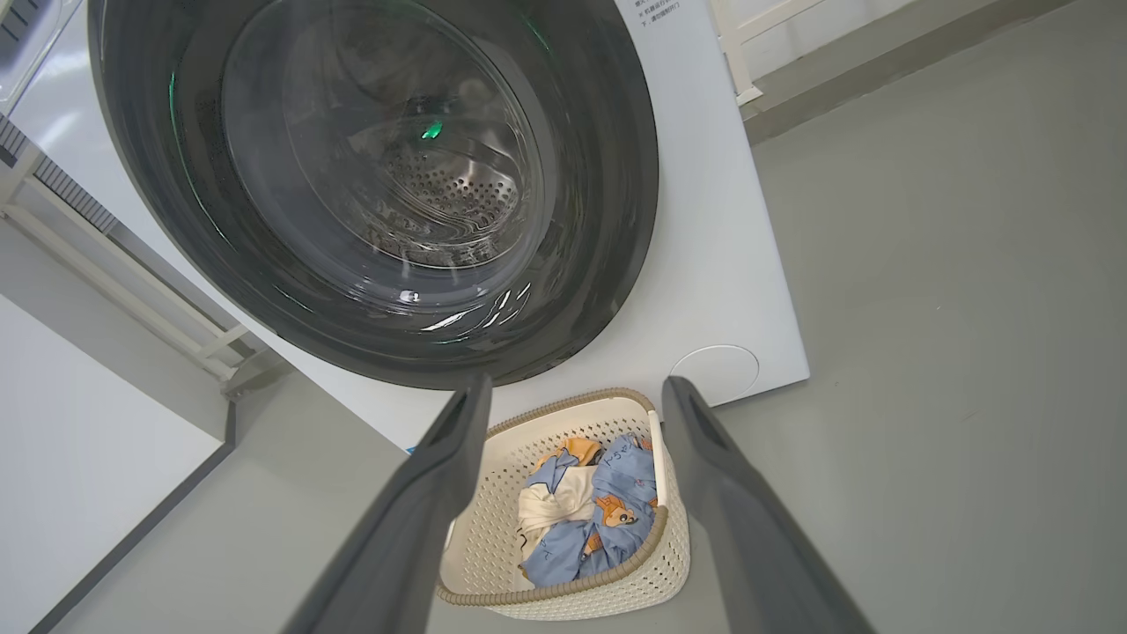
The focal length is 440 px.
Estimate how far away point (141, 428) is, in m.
1.186
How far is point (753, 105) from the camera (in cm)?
104.5
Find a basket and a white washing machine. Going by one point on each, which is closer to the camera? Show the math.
Basket: at (631, 582), depth ≈ 38.9 cm
White washing machine: at (549, 135), depth ≈ 34.7 cm
Compare the depths: 34.7 < 38.9
Closer to the camera: white washing machine
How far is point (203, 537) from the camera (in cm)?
103.5
